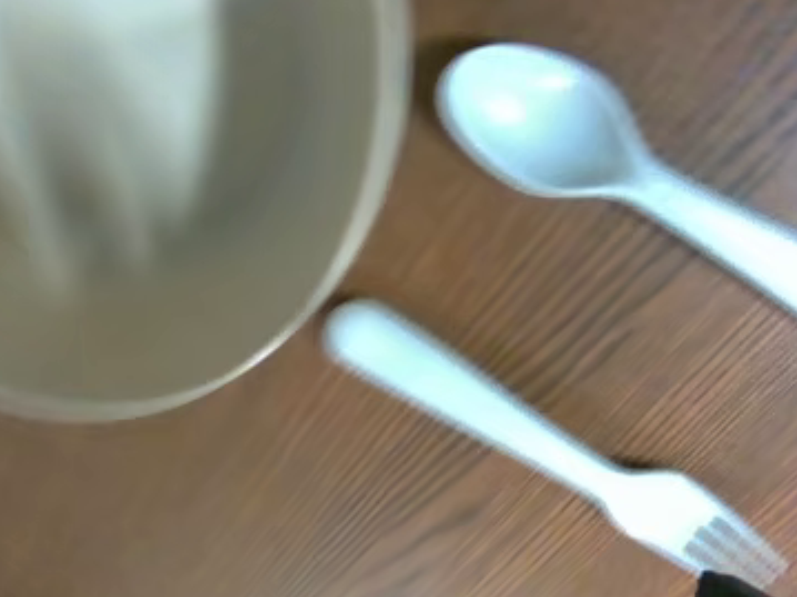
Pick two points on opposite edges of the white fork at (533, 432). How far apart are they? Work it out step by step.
Actual size: about 17.2 cm
Edges: (333, 313), (776, 576)
Apparent size = sqrt((776 - 333)^2 + (576 - 313)^2) = 515 px
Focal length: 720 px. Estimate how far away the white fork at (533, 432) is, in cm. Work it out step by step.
Depth = focal length * actual size / apparent size = 720 * 17.2 / 515 = 24.0 cm
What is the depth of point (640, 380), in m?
0.222
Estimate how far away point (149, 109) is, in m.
0.222
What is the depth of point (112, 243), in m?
0.242
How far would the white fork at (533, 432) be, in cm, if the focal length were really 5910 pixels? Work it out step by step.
Depth = focal length * actual size / apparent size = 5910 * 17.2 / 515 = 197.4 cm
